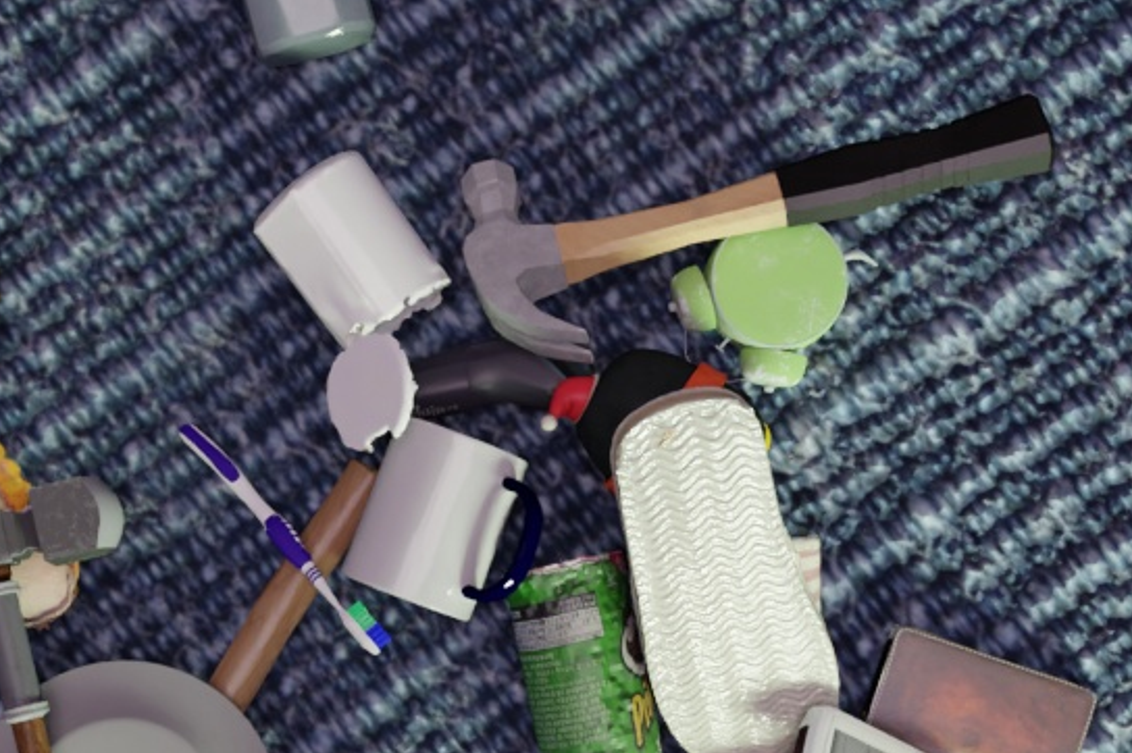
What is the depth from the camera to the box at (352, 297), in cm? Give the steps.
Edge pixels: (301, 175), (403, 432)
Real size across the view ≈ 15.7 cm
Size in pixels = √((403 - 301)² + (432 - 175)²) = 277 px
Focal length ≈ 1910 px
Distance from the camera = focal length · real size / size in pixels = 1910 · 15.7 / 277 = 108.3 cm
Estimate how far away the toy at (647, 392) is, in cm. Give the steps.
Edge pixels: (586, 459), (726, 374)
Real size across the view ≈ 9.3 cm
Size in pixels = √((726 - 586)² + (459 - 374)²) = 164 px
Distance from the camera = focal length · real size / size in pixels = 1910 · 9.3 / 164 = 108.3 cm
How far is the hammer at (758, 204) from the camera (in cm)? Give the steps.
Edge pixels: (466, 234), (1050, 166)
Real size across the view ≈ 33.0 cm
Size in pixels = √((1050 - 466)² + (234 - 166)²) = 588 px
Distance from the camera = focal length · real size / size in pixels = 1910 · 33.0 / 588 = 107.2 cm
